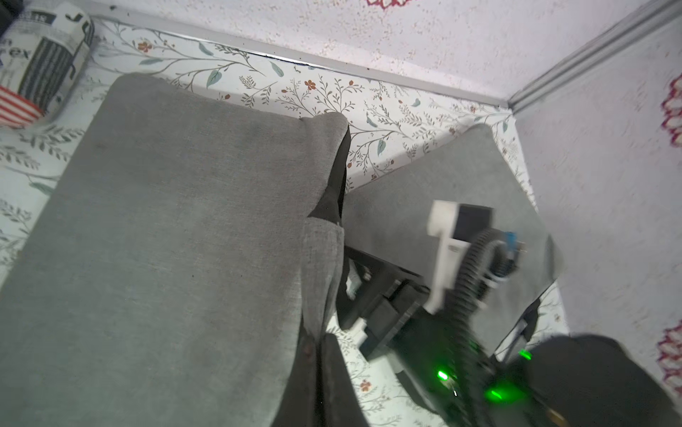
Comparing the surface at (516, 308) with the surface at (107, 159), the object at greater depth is the surface at (516, 308).
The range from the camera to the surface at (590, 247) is forty-nine centimetres.
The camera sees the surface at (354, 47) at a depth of forty-three centimetres.
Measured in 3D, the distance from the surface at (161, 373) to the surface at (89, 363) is six centimetres.
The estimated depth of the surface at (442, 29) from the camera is forty-one centimetres.
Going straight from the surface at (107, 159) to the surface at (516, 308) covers sixty-two centimetres.
